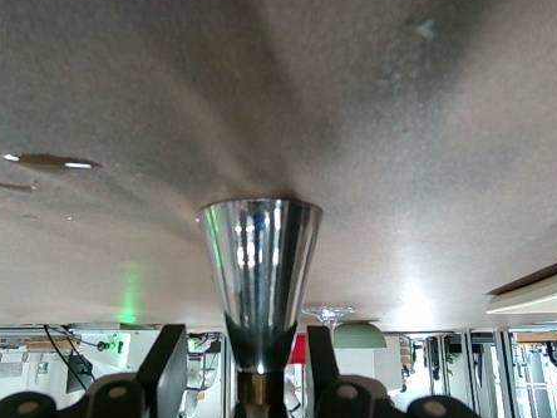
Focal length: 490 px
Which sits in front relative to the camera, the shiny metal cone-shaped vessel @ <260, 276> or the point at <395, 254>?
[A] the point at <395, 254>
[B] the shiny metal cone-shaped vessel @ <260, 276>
[B]
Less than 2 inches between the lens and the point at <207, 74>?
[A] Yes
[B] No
[B]
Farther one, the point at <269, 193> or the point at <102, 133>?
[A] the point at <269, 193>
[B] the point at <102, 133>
[A]
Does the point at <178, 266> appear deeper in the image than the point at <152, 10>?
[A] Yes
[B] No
[A]
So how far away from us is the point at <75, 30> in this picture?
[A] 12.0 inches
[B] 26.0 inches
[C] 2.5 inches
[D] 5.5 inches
[C]
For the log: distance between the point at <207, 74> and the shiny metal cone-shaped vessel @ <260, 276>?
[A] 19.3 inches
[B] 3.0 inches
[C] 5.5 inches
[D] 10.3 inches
[B]
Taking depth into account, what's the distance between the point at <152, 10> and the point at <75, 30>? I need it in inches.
0.5 inches.
